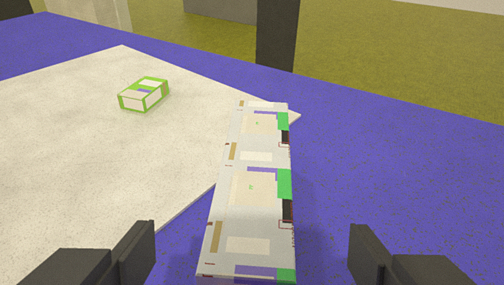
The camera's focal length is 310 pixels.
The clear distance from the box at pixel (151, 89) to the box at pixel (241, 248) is 12.2 cm.
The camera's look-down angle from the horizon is 37 deg.
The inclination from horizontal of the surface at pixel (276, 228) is 0 deg.
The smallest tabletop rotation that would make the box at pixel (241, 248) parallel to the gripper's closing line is 87 deg.
